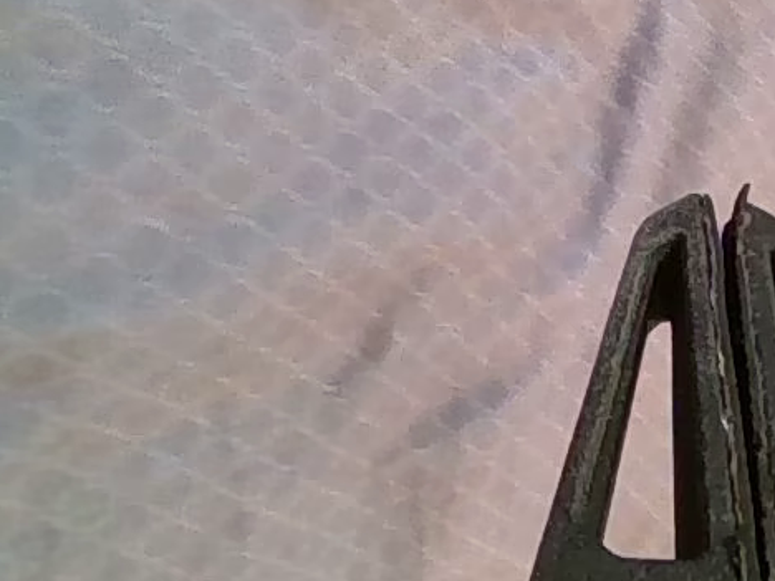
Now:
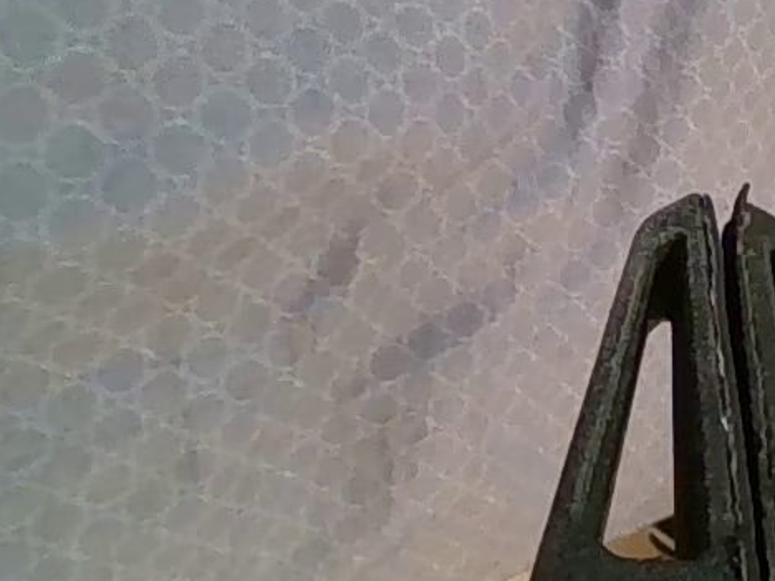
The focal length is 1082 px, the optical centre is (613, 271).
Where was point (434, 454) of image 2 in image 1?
[464, 519]
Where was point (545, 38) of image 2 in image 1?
[567, 136]
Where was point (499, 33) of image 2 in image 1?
[524, 133]
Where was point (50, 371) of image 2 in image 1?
[116, 438]
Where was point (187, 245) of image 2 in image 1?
[239, 326]
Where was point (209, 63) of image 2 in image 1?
[261, 167]
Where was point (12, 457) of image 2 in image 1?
[81, 514]
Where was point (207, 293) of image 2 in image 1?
[256, 369]
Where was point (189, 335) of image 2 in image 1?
[239, 406]
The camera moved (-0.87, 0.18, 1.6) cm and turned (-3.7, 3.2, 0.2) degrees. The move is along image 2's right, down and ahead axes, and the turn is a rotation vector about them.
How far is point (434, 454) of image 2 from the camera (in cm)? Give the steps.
In image 1: (464, 519)
Lens distortion: small
Corrected for the turn = (464, 519) rotated by (3.7, -3.2, -0.2) degrees = (405, 449)
Shift in x = 405 - 434 = -29 px
Pixels from centre = 405 - 613 = -208 px
Depth = (focal length * move right - pixels from centre * move ahead) / shift = (1082 * (-0.87) - (-208) * 1.6) / (-29) = (-941.34 - (-332.8)) / (-29) = -608.54 / (-29) = 21.0 cm
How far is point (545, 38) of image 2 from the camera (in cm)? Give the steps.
In image 1: (567, 136)
Lens distortion: small
Corrected for the turn = (567, 136) rotated by (3.7, -3.2, -0.2) degrees = (505, 64)
Shift in x = 505 - 545 = -40 px
Pixels from centre = 505 - 613 = -108 px
Depth = (focal length * move right - pixels from centre * move ahead) / shift = (1082 * (-0.87) - (-108) * 1.6) / (-40) = (-941.34 - (-172.8)) / (-40) = -768.54 / (-40) = 19.2 cm
